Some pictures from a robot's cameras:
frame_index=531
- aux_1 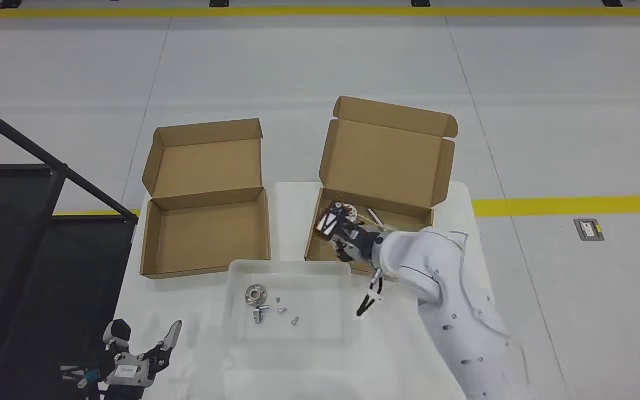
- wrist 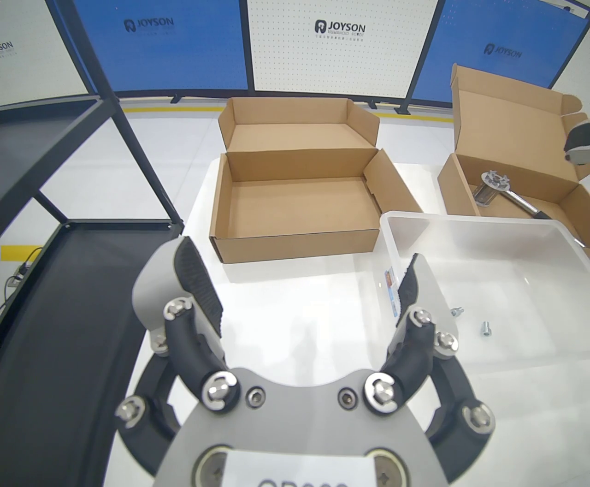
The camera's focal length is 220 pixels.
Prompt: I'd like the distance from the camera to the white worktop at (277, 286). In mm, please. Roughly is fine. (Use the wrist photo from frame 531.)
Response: 329

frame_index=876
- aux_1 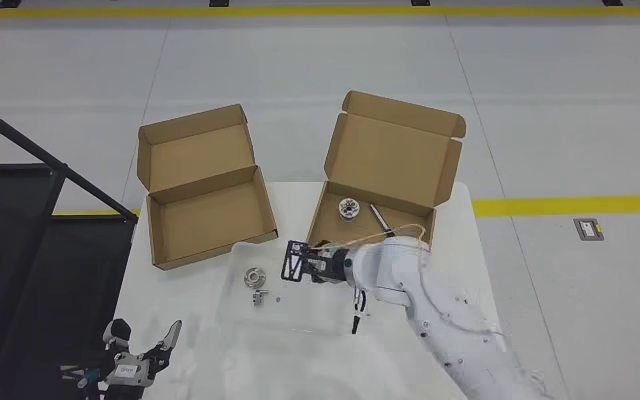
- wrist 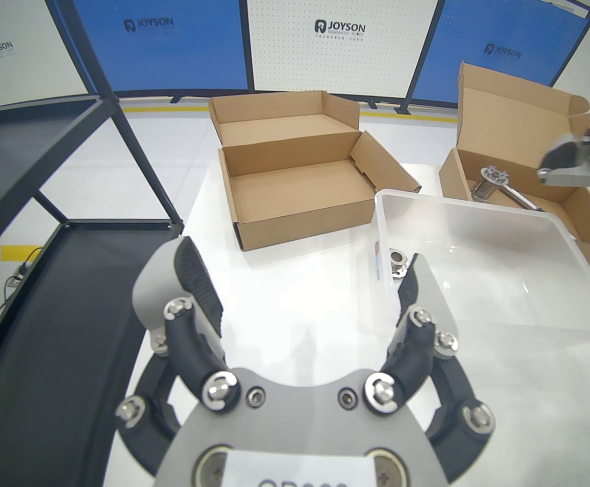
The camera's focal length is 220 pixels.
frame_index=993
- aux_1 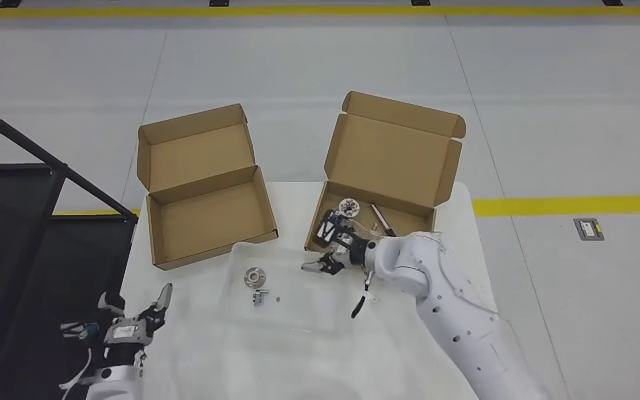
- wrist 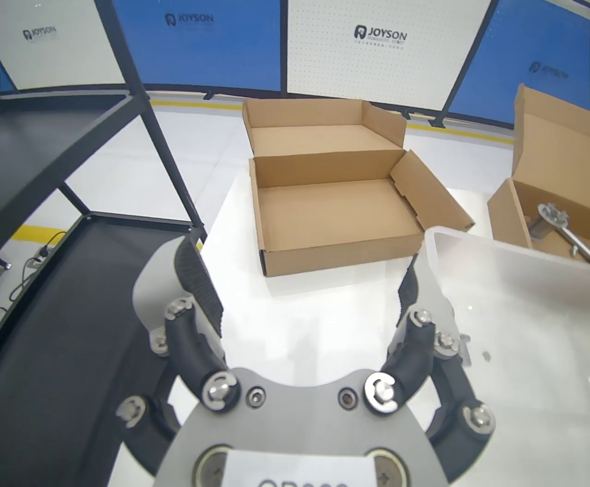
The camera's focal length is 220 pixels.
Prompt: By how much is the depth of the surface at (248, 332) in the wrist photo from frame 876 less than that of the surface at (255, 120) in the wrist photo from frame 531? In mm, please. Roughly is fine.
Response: 274

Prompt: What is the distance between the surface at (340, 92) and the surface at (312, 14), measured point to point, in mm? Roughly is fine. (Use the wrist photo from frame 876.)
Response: 560

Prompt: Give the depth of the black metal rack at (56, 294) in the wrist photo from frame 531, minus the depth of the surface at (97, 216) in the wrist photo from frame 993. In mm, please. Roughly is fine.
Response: -142

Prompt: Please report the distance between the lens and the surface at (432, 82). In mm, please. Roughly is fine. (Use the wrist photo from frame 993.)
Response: 1600

